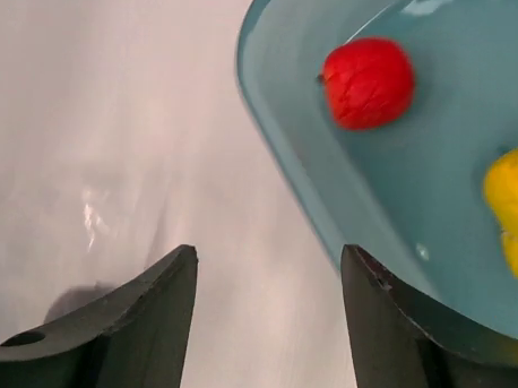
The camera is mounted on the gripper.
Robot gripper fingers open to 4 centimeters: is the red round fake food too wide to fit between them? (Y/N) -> Y.
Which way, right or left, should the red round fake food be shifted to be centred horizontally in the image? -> left
